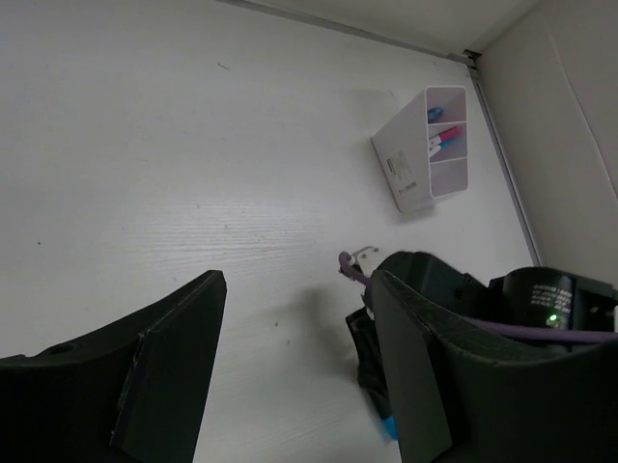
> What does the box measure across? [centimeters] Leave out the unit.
13.8
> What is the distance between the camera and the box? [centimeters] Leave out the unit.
56.1
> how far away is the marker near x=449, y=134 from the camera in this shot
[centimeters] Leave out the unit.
58.8
